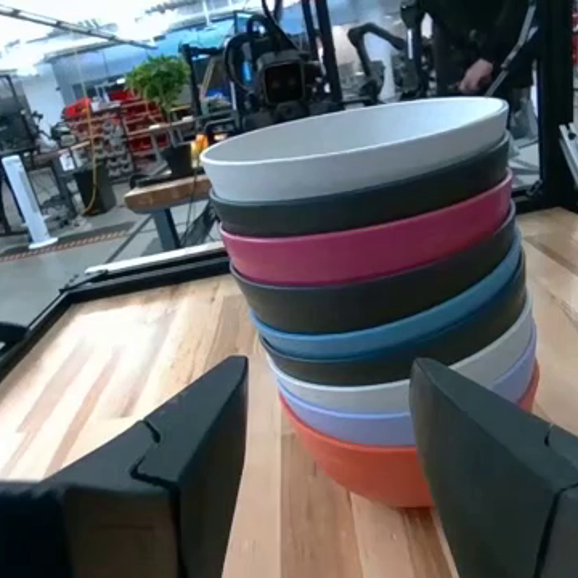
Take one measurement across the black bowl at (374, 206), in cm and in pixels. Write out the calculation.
Real span ≈ 12.6 cm
Opposite edges: (221, 220), (507, 168)
Apparent span = sqrt((507 - 221)^2 + (220 - 168)^2) = 291 px
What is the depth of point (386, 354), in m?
0.233
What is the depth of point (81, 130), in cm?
529.7
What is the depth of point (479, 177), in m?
0.210
